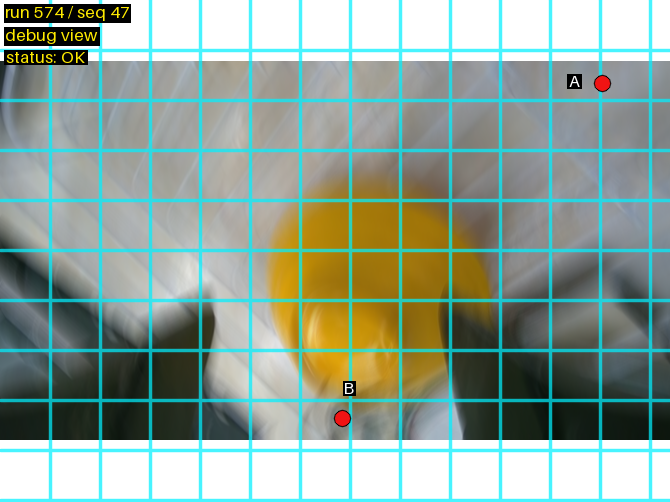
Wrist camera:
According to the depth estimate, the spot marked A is 0.169 meters from the camera.
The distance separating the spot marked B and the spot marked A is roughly 0.249 meters.
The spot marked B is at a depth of 0.277 meters.
